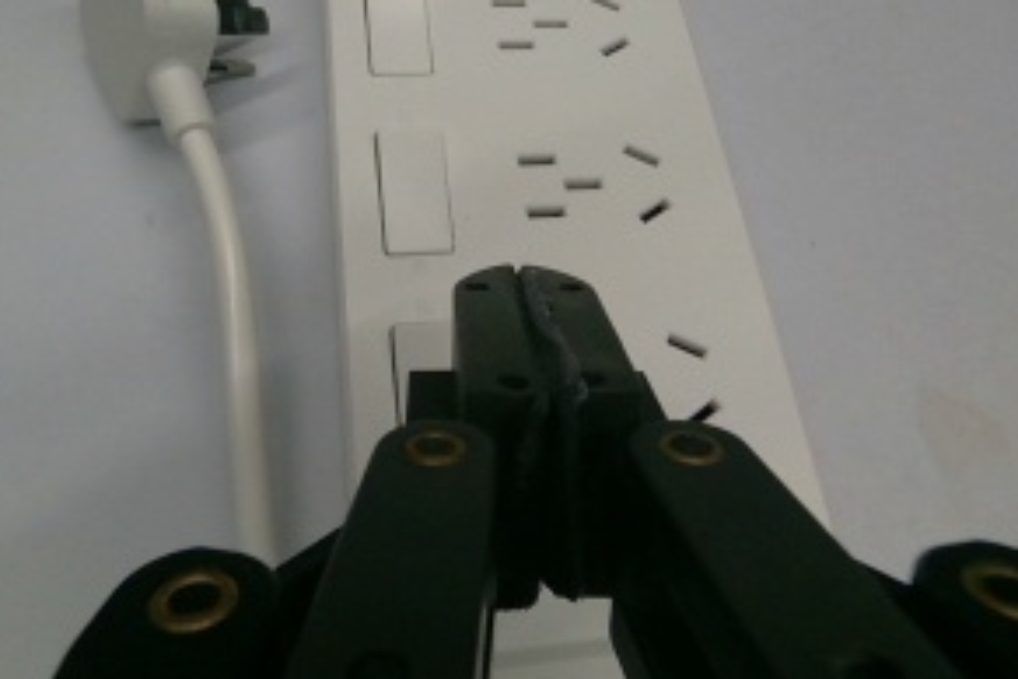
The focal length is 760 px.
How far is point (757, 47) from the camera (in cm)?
21.4
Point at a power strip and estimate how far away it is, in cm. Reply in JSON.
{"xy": [547, 131], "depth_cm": 16.4}
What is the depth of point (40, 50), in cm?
18.7
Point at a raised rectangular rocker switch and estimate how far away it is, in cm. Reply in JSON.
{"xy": [400, 22], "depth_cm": 17.1}
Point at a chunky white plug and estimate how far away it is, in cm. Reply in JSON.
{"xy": [141, 1], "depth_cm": 15.2}
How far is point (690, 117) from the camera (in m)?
0.170
